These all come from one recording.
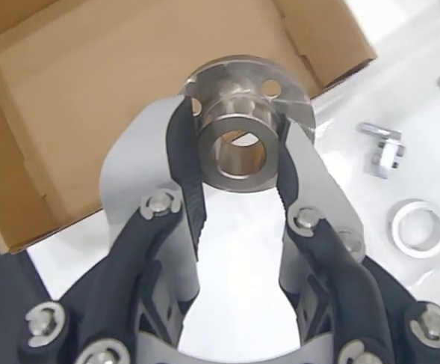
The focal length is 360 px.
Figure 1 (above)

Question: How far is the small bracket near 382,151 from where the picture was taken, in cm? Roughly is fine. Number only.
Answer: 32

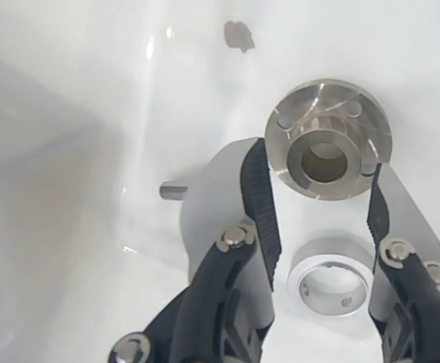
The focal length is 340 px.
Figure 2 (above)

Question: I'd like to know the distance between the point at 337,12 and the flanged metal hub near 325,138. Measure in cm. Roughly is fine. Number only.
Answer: 5

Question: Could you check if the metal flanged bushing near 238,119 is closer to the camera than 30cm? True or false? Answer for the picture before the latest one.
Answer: True.

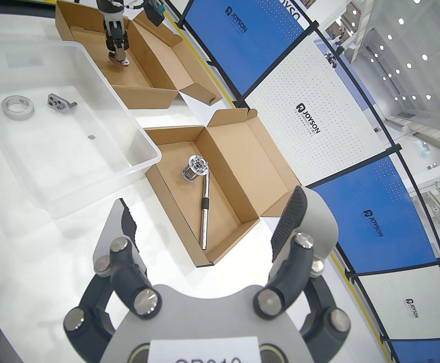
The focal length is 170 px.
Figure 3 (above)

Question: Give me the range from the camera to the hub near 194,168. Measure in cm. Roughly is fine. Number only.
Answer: 41

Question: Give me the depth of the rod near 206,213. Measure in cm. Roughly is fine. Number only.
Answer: 41

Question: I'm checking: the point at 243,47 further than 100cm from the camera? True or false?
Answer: True.

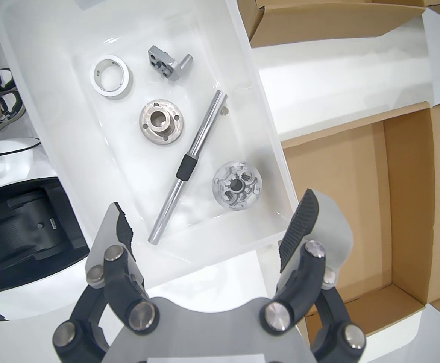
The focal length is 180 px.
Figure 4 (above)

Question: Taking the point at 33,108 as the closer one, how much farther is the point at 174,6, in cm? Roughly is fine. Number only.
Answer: 8

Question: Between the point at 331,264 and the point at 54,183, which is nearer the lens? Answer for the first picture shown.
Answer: point at 331,264

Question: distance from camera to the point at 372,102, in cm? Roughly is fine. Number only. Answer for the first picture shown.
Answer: 32

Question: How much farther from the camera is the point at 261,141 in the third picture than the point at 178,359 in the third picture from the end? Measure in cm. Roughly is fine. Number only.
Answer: 51

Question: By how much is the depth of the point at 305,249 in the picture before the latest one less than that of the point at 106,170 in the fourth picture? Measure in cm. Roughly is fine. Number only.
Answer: 17

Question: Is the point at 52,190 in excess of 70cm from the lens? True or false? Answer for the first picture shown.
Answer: False.

